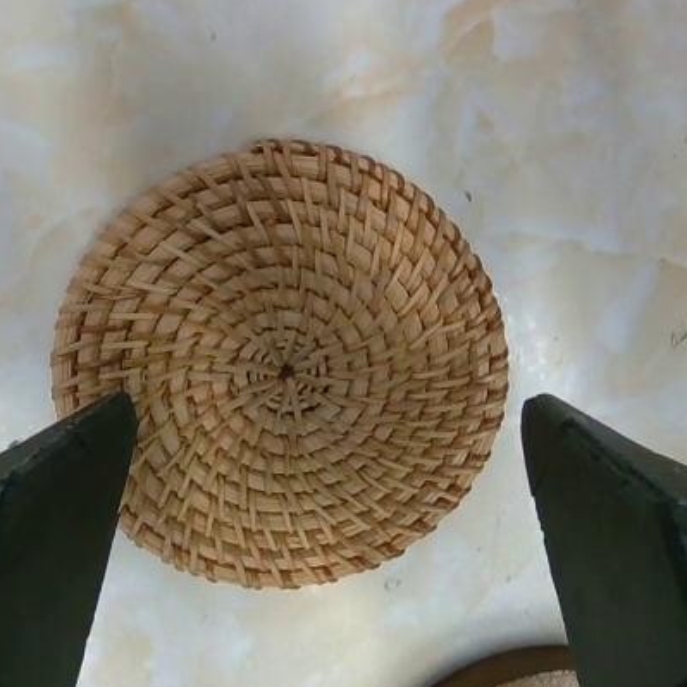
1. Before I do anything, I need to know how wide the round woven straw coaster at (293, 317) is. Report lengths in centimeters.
9.1
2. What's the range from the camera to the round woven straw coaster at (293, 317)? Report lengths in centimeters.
15.6
